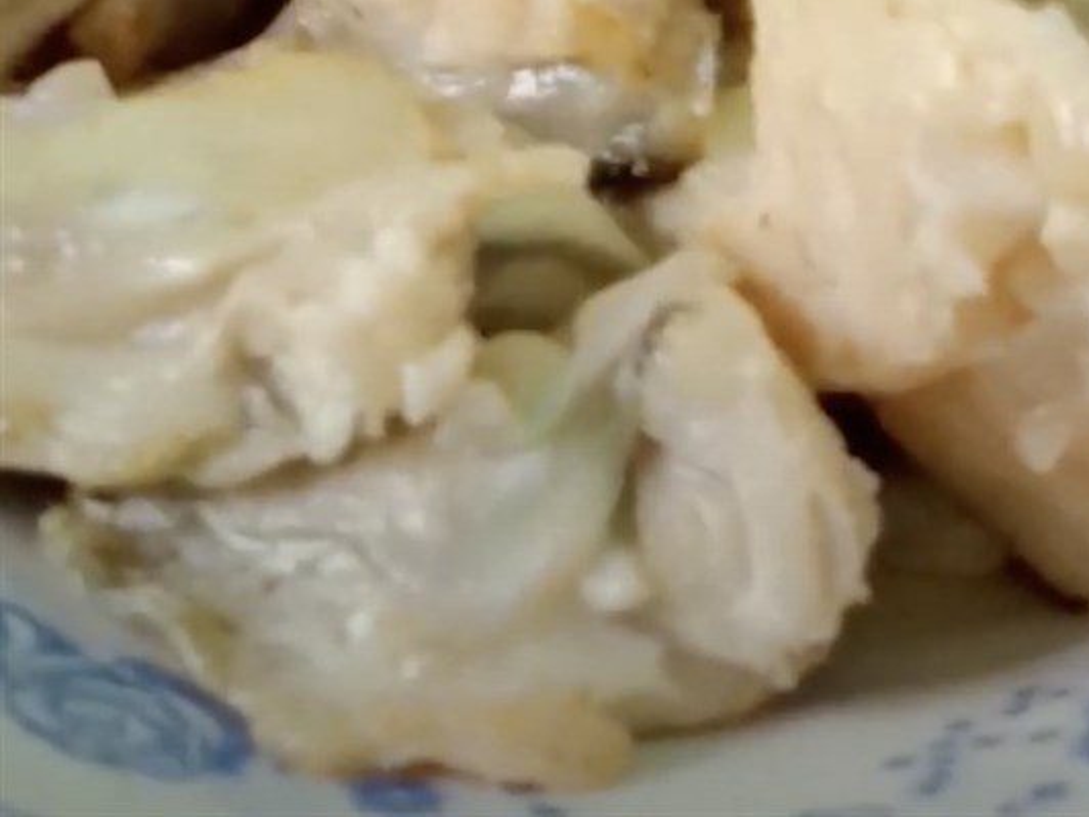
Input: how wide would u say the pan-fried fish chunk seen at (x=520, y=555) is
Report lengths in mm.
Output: 45
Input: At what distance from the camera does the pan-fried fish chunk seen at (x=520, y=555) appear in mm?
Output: 368
